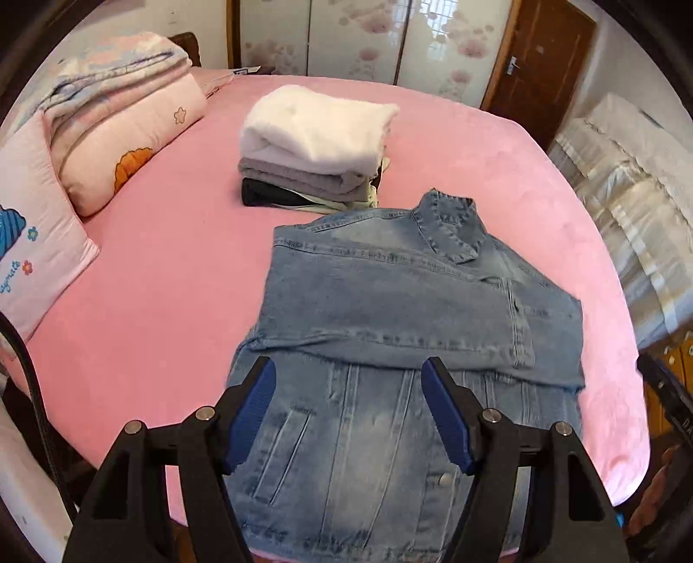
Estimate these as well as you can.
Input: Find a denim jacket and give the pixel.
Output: (390, 329)
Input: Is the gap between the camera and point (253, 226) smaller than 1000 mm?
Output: yes
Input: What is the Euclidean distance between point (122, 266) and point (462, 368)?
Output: 594 mm
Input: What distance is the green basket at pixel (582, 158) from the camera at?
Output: not in view
